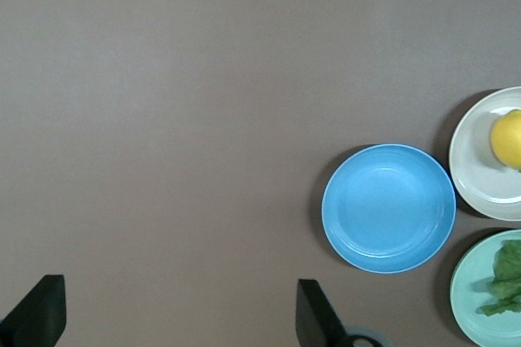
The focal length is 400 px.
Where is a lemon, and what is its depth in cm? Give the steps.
Position in the image: (511, 139)
Opposite edges: (509, 113), (509, 166)
Span in pixels = 166 - 113 = 53 px
Physical span ≈ 7.5 cm
Depth = focal length * physical span / span in pixels = 400 * 7.5 / 53 = 56.6 cm
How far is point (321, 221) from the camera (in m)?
0.606
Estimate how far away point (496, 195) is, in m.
0.576
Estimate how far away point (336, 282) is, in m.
0.610
